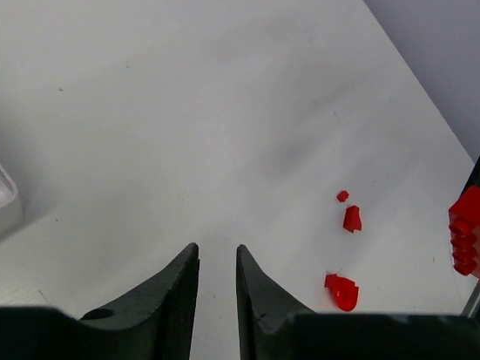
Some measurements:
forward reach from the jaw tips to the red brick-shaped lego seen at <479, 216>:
0.023 meters
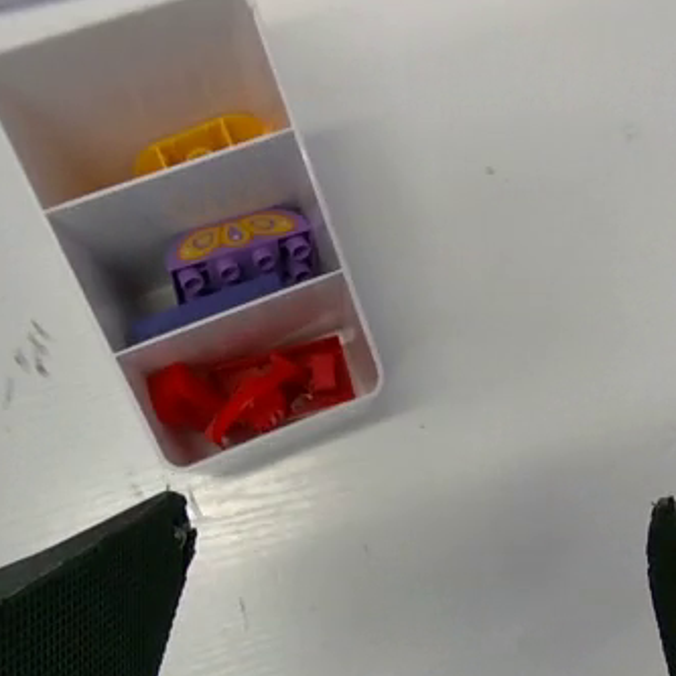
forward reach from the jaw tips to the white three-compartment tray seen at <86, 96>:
0.199 meters
